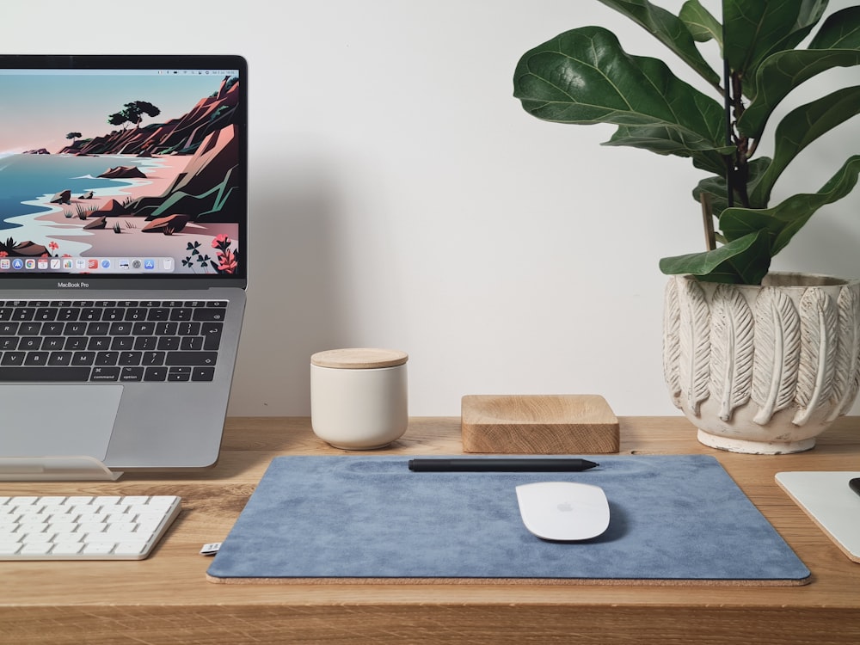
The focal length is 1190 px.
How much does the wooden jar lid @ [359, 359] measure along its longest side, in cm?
8 cm
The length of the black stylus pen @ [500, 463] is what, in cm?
14 cm
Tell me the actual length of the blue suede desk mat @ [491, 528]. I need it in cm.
36 cm
